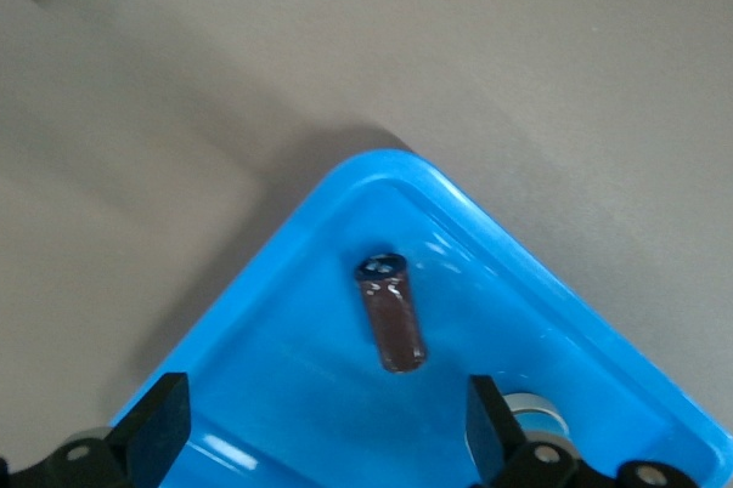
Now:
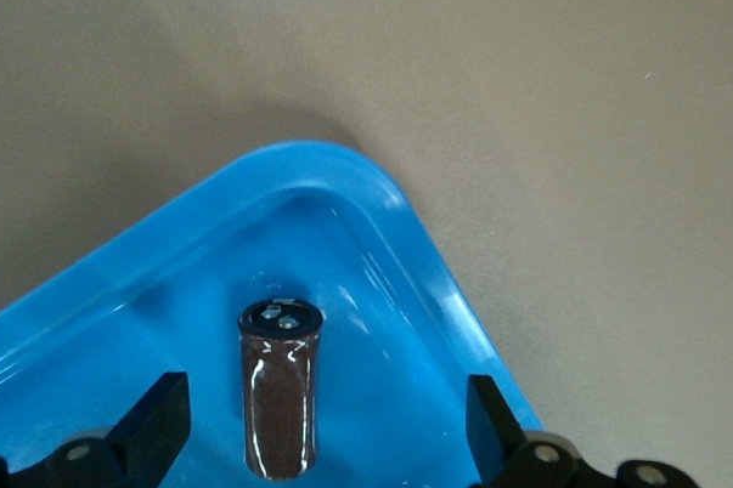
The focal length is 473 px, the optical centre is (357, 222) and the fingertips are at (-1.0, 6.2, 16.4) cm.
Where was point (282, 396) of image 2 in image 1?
[393, 315]
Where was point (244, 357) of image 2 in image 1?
[363, 296]
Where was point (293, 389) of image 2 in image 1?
[399, 309]
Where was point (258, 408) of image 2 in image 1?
[379, 326]
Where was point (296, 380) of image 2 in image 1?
[399, 303]
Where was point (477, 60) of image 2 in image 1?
[465, 60]
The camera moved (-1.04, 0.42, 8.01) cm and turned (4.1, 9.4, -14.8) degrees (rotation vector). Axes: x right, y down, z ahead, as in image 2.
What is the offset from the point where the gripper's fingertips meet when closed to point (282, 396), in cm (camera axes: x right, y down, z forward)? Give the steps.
Match in image 1: (393, 315)
Lens distortion: small
With the camera's turn undone = (393, 315) rotated by (-4.1, -9.4, 14.8) degrees = (286, 347)
Disparity in y = 347 - 396 = -49 px
Pixels from centre = 347 - 222 = 125 px
Depth = (focal length * move down - pixels from centre * move ahead) / disparity = (473 * 0.42 - 125 * 8.01) / (-49) = (198.66 - 1001.25) / (-49) = -802.59 / (-49) = 16.4 cm
Right of the camera = (x - centre x) * depth / focal length = (282 - 357) * 16.4 / 473 = -2.6 cm
Down from the camera = (y - centre y) * depth / focal length = (396 - 222) * 16.4 / 473 = 6.0 cm
Offset = (right, down, depth) - fingertips = (-2.6, 6.0, 16.4) - (-1.0, 6.2, 16.4) = (-1.6, -0.2, 0.0) cm
Would closing now pinch that exact spot? yes
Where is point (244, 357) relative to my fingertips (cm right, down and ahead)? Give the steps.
Match in image 1: (363, 296)
Lens distortion: small
With the camera's turn undone = (363, 296) rotated by (-4.1, -9.4, 14.8) degrees = (261, 321)
Disparity in y = 321 - 357 = -36 px
Pixels from centre = 321 - 222 = 99 px
Depth = (focal length * move down - pixels from centre * move ahead) / disparity = (473 * 0.42 - 99 * 8.01) / (-36) = (198.66 - 792.99) / (-36) = -594.33 / (-36) = 16.5 cm
Right of the camera = (x - centre x) * depth / focal length = (244 - 357) * 16.5 / 473 = -3.9 cm
Down from the camera = (y - centre y) * depth / focal length = (357 - 222) * 16.5 / 473 = 4.7 cm
Offset = (right, down, depth) - fingertips = (-3.9, 4.7, 16.5) - (-1.0, 6.2, 16.4) = (-2.9, -1.5, 0.1) cm
Would closing now pinch that exact spot? maybe
